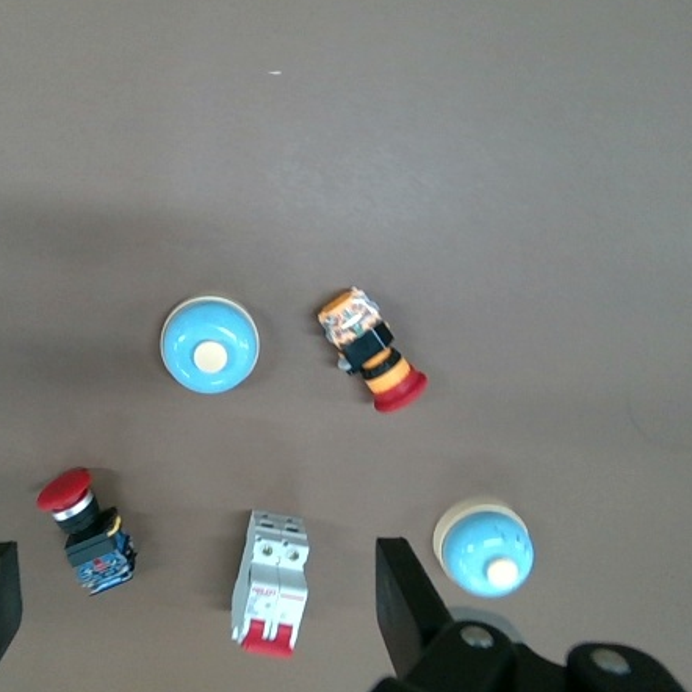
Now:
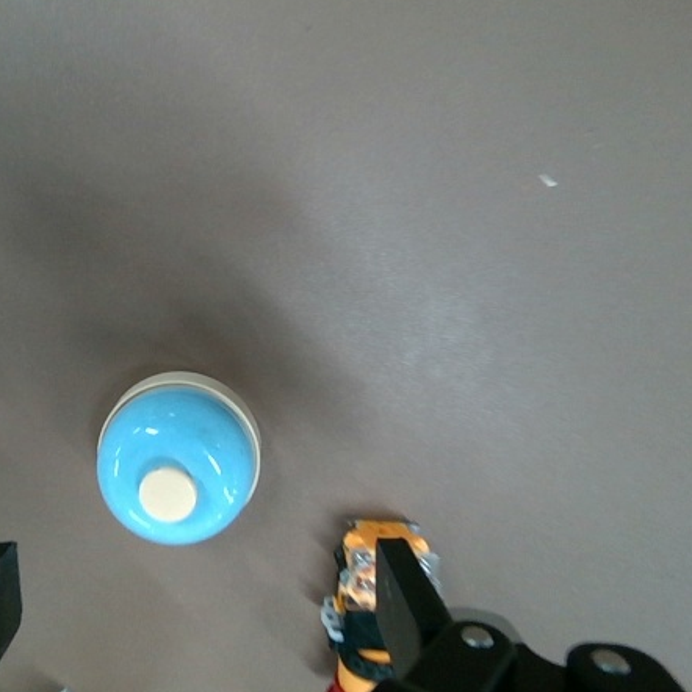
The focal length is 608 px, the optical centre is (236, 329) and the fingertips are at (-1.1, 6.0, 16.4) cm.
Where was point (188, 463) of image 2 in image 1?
[209, 336]
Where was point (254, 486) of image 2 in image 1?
[256, 330]
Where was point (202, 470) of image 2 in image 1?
[218, 335]
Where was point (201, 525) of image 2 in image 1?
[238, 365]
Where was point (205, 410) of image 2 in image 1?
[202, 309]
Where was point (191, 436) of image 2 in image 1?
[202, 323]
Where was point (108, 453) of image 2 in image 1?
[171, 362]
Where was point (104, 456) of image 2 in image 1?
[171, 366]
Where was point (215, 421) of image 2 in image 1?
[211, 310]
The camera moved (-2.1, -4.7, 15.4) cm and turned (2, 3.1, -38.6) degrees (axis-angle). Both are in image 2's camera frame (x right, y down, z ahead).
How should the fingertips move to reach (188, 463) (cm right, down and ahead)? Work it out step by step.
Match in image 1: (209, 336)
Lens distortion: small
With the camera's turn undone = (209, 336) rotated by (-2, -3.1, 38.6) degrees = (173, 327)
Parallax in y = 327 − 463 = -136 px
Pixels from centre = 327 − 329 = -2 px
Depth = (focal length × move down − pixels from centre × move ahead) ÷ parallax = (608 × (-4.7) − (-2) × 15.4) ÷ (-136) = (-2857.6 − (-30.8)) ÷ (-136) = -2826.8 ÷ (-136) = 20.8 cm
Right of the camera = (x − centre x) × depth ÷ focal length = (188 − 236) × 20.8 ÷ 608 = -1.6 cm
Down from the camera = (y − centre y) × depth ÷ focal length = (463 − 329) × 20.8 ÷ 608 = 4.6 cm
From the fingertips = (right, down, depth) − fingertips = (-1.6, 4.6, 20.8) − (-1.1, 6.0, 16.4) = (-0.5, -1.4, 4.4) cm
Would the fingertips close on that exact spot? no
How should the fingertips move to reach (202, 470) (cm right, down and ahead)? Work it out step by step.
Match in image 1: (218, 335)
Lens distortion: small
With the camera's turn undone = (218, 335) rotated by (-2, -3.1, 38.6) degrees = (181, 331)
Parallax in y = 331 − 470 = -139 px
Pixels from centre = 331 − 329 = 2 px
Depth = (focal length × move down − pixels from centre × move ahead) ÷ parallax = (608 × (-4.7) − 2 × 15.4) ÷ (-139) = (-2857.6 − 30.8) ÷ (-139) = -2888.4 ÷ (-139) = 20.8 cm
Right of the camera = (x − centre x) × depth ÷ focal length = (202 − 236) × 20.8 ÷ 608 = -1.2 cm
Down from the camera = (y − centre y) × depth ÷ focal length = (470 − 329) × 20.8 ÷ 608 = 4.8 cm
From the fingertips = (right, down, depth) − fingertips = (-1.2, 4.8, 20.8) − (-1.1, 6.0, 16.4) = (-0.1, -1.2, 4.4) cm
Would the fingertips close on that exact spot? no
